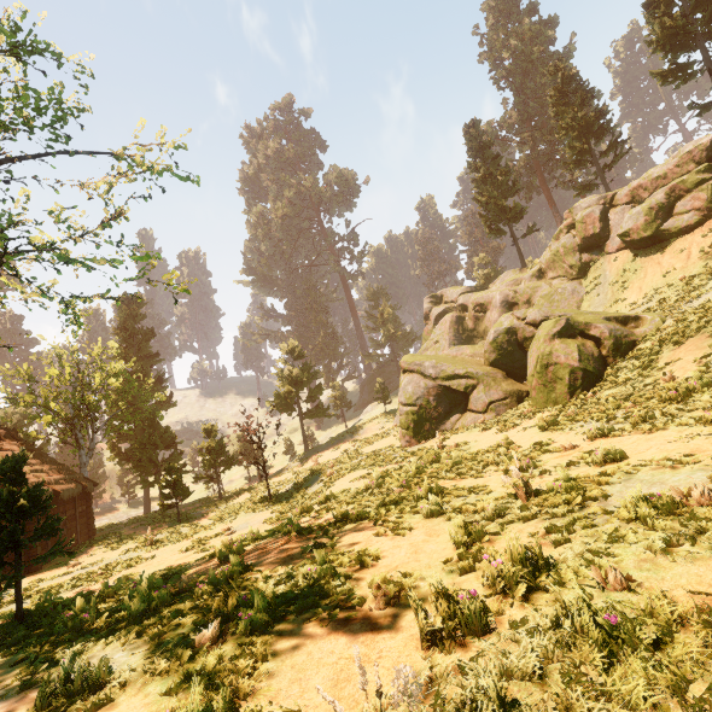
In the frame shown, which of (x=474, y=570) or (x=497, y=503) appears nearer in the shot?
(x=474, y=570)

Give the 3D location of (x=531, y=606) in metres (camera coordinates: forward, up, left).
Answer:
(3.78, -2.42, -1.69)

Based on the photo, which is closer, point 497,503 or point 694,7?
point 497,503

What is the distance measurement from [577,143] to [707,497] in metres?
36.7

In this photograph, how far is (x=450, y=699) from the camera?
2778mm

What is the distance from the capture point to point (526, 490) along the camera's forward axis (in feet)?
23.1

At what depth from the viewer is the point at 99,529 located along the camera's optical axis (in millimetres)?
28787

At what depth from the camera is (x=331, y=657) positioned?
3.85 metres

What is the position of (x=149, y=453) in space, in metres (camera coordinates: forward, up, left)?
(31.95, -8.05, 17.22)

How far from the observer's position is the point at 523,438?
13.3m

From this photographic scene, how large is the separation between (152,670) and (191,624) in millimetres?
943

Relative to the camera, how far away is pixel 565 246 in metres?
26.7

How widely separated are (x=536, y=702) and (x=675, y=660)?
979 mm

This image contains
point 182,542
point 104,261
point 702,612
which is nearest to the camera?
point 702,612

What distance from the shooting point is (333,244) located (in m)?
65.5

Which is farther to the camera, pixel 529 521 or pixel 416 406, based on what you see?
pixel 416 406

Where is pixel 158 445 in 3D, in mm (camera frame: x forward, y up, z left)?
(32921, -7672, 16916)

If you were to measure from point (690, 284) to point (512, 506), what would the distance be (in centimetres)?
1819

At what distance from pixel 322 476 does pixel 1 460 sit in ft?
46.6

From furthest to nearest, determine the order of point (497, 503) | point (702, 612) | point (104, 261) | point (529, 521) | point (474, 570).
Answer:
point (104, 261) > point (497, 503) > point (529, 521) > point (474, 570) > point (702, 612)

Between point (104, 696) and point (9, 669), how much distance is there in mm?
2673

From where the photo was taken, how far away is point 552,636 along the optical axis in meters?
3.14

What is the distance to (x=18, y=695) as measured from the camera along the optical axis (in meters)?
4.55
